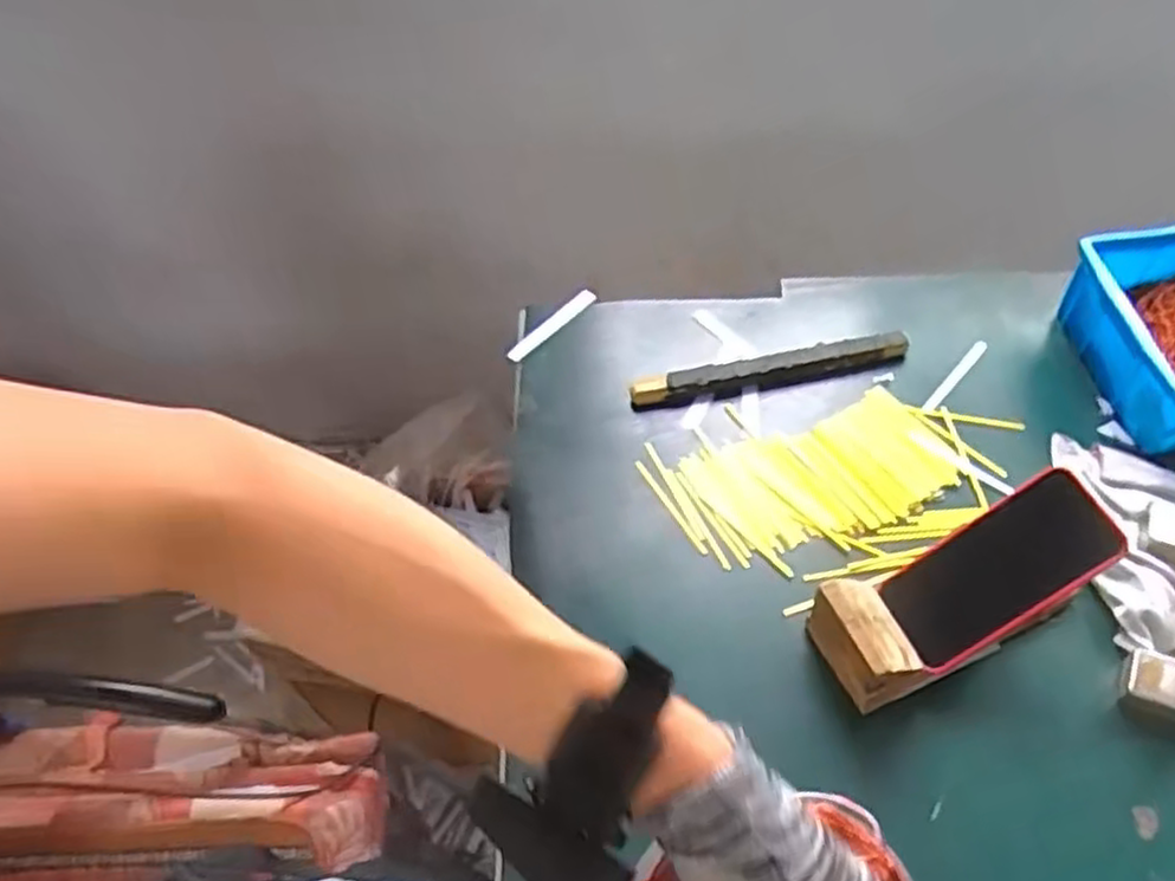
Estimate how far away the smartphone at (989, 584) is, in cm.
62.0
